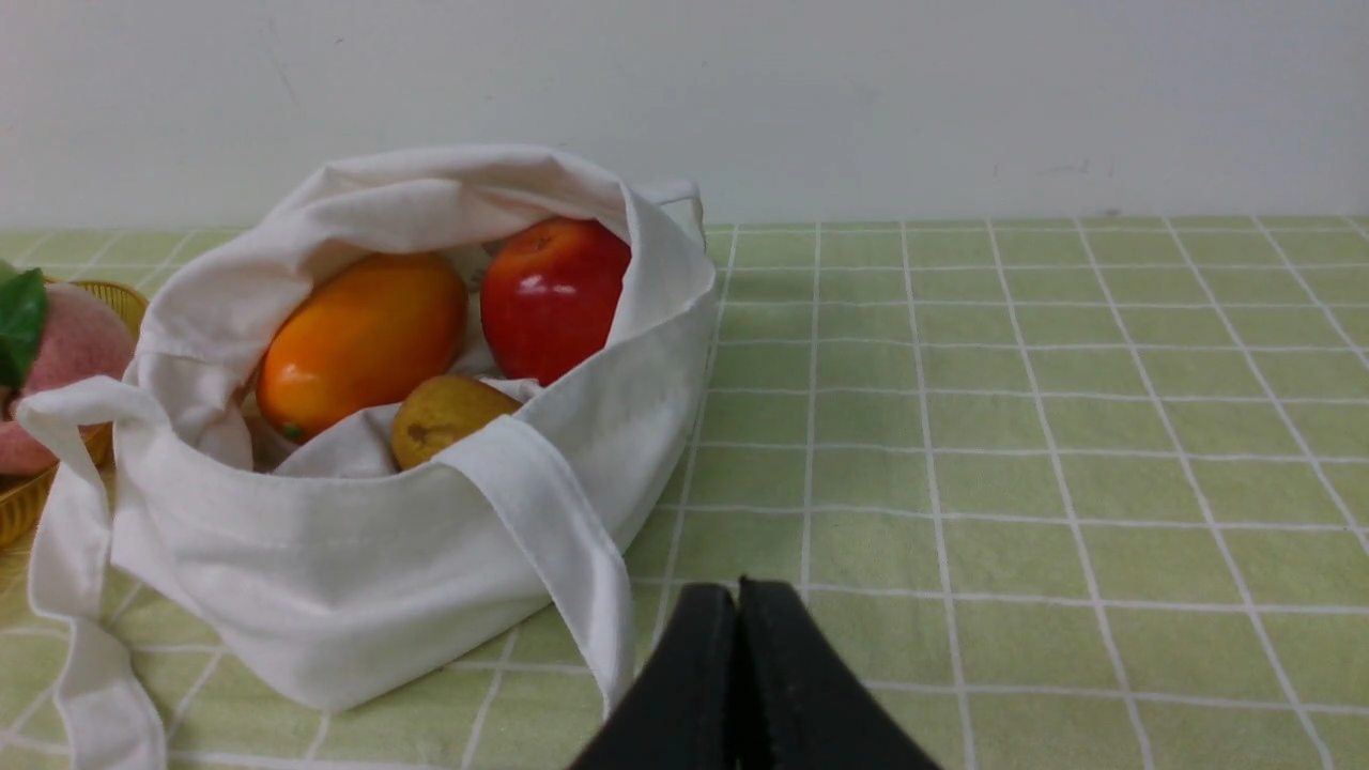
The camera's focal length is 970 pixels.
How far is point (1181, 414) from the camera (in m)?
0.397
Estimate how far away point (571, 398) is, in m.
0.292
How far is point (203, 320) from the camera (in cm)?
36.1
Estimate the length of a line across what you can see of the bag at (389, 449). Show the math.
True span: about 22.0 cm
Edges: (55, 484), (696, 417)
Span in pixels = sqrt((696 - 55)^2 + (484 - 417)^2) = 644 px
